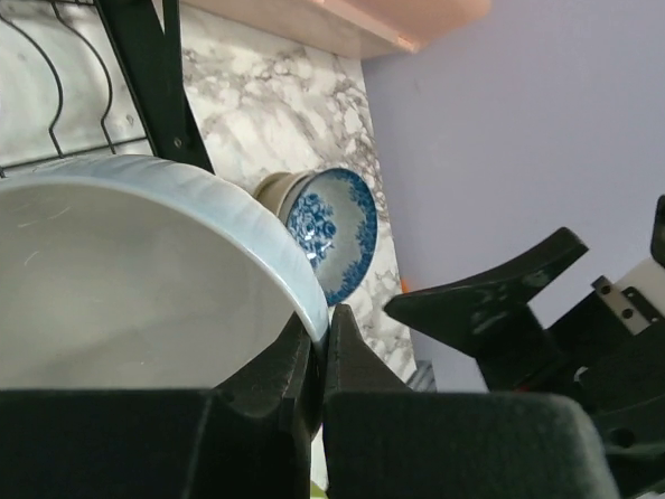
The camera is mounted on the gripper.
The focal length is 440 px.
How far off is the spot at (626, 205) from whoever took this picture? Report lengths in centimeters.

60.7 centimeters

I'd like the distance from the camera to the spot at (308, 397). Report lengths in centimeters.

9.5 centimeters

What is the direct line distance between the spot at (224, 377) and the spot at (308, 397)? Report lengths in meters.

0.080 meters

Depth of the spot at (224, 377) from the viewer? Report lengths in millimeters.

165 millimeters

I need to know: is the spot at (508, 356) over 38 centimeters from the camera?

No

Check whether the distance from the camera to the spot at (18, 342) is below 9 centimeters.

No

